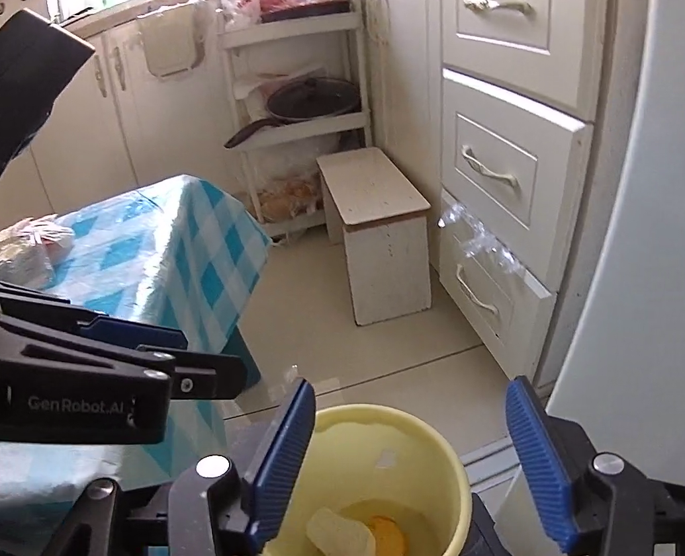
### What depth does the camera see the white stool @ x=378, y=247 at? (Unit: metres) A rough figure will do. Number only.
0.80

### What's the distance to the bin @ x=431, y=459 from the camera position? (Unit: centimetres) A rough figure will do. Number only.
41

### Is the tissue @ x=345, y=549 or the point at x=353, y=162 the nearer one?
tissue @ x=345, y=549

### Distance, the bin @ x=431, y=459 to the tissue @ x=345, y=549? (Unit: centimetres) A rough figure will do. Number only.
18

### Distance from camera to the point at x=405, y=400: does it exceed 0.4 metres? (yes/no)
yes

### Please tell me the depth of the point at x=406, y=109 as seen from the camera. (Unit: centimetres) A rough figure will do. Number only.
82

